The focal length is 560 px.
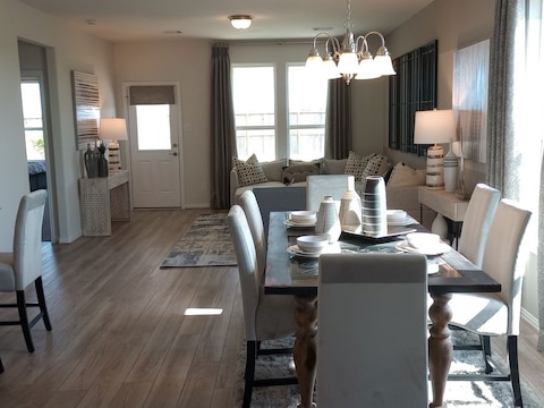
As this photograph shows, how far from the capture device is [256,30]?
7.84 metres

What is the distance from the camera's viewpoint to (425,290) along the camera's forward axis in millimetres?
1910

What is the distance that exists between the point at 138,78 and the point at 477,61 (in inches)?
234

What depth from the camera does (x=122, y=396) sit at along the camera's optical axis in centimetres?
304

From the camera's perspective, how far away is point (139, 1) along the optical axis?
5.79 meters

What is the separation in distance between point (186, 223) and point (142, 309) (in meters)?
3.64

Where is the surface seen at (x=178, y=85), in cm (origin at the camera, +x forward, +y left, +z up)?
(902, 149, 189)

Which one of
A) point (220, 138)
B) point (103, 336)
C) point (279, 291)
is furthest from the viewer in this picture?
point (220, 138)

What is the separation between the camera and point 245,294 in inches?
108

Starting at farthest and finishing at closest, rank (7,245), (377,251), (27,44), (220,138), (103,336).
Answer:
(220,138) > (27,44) > (7,245) > (103,336) > (377,251)

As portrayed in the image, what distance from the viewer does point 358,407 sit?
200 cm

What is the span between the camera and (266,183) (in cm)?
835

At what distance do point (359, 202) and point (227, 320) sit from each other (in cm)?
153

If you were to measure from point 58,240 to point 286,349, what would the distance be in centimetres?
463

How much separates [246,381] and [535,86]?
2.77m

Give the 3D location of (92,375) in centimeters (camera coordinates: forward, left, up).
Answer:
(329, 105, -100)

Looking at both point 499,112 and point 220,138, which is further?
point 220,138

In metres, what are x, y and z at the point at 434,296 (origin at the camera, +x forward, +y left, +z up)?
(2.39, -0.70, -0.40)

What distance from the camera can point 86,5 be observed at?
5.95 meters

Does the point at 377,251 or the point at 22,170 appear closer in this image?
the point at 377,251

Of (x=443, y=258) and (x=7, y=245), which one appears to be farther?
(x=7, y=245)

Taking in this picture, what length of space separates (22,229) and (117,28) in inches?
189

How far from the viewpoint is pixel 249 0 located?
5771mm
